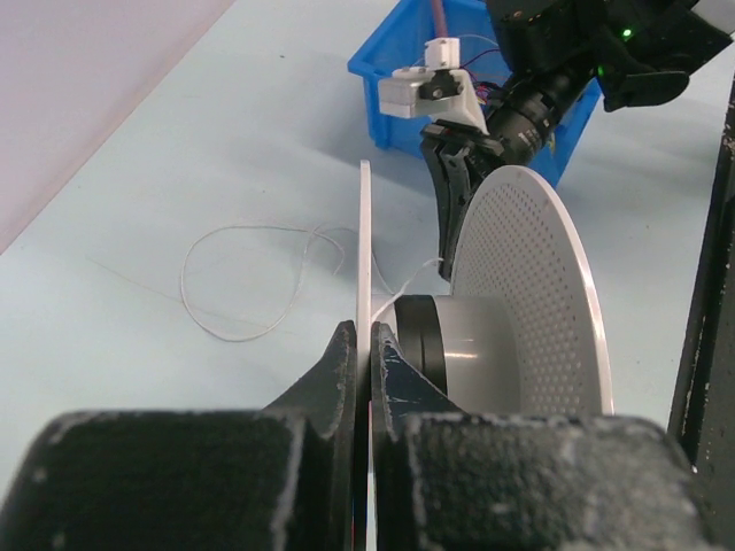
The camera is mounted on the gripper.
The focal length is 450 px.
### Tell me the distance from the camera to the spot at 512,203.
18.1 cm

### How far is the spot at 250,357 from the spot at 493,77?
42.6 cm

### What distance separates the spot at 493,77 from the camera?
53.7 cm

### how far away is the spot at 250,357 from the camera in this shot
44.0 cm

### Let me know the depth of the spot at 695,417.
39.8 cm

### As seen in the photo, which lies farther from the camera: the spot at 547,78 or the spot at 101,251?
The spot at 101,251

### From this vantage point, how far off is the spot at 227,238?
50.1 cm

